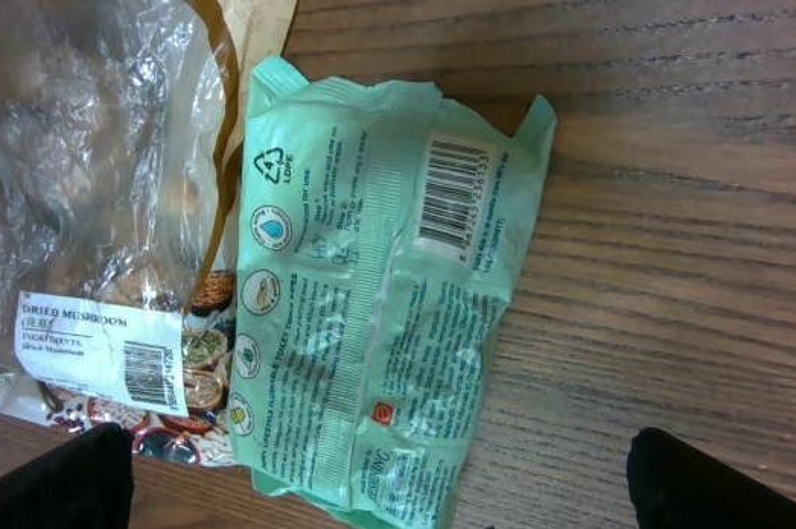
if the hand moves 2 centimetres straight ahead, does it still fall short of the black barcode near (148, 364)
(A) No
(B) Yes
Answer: (B) Yes
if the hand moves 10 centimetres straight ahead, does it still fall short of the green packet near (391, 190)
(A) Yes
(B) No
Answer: (B) No
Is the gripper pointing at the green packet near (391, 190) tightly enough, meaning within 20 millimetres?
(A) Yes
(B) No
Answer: (B) No
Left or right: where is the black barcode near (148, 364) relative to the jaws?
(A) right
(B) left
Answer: (B) left
